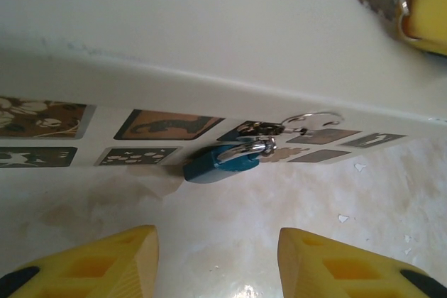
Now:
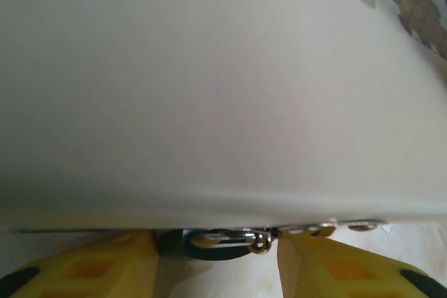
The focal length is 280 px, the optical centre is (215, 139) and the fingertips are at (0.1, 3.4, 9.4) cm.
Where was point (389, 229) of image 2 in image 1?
[360, 168]
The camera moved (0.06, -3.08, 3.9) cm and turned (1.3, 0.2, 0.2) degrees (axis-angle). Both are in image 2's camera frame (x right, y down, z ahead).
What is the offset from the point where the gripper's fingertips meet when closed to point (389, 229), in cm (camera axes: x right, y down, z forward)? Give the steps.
In image 1: (360, 168)
Lens distortion: small
With the camera's turn undone = (360, 168) rotated by (-1.3, -0.2, -0.2) degrees = (359, 174)
Parallax in y = 174 - 229 = -55 px
Pixels from centre = 174 - 139 = 35 px
Depth = (focal length * move down - pixels from centre * move ahead) / parallax = (280 * (-3.08) - 35 * 3.9) / (-55) = (-862.4 - 136.5) / (-55) = -998.9 / (-55) = 18.2 cm
Right of the camera ~ 11.5 cm
Down from the camera ~ 5.9 cm
Offset = (right, down, depth) - fingertips = (11.5, 5.9, 18.2) - (0.1, 3.4, 9.4) = (11.4, 2.5, 8.8) cm
Between the fingers? no
